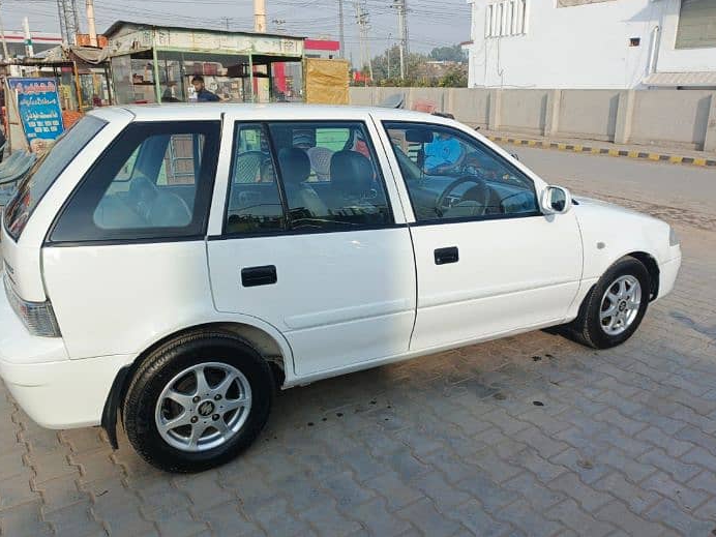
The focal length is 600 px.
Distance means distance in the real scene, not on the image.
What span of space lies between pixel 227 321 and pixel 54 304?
28.7 inches

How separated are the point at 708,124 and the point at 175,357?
1915cm

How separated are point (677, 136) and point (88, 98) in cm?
1826

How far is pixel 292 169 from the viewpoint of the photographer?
314cm

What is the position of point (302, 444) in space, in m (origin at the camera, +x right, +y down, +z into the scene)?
(-0.30, 0.95, 3.26)

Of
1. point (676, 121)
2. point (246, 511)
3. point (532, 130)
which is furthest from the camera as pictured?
point (532, 130)

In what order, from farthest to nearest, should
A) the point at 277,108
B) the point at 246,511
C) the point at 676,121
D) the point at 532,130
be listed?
the point at 532,130 → the point at 676,121 → the point at 277,108 → the point at 246,511

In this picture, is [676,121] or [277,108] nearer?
[277,108]

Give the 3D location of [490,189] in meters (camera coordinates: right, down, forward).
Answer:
(0.82, -0.49, 3.70)

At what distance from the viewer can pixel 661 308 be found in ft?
17.0

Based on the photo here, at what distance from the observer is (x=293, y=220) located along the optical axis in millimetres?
3049

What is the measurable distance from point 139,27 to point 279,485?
28.4 feet

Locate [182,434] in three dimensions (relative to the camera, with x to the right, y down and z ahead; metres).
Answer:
(-0.87, 0.82, 3.03)

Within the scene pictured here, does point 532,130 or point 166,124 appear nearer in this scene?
point 166,124

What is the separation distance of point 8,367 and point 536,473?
249 cm

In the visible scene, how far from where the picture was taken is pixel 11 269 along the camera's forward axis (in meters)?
2.79

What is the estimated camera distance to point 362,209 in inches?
127

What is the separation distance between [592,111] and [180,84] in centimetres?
1578

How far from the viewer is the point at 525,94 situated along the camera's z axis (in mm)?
23996

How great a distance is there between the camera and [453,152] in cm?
390

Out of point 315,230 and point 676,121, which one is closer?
point 315,230

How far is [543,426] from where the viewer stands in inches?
133

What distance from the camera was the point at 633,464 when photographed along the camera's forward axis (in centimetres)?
303
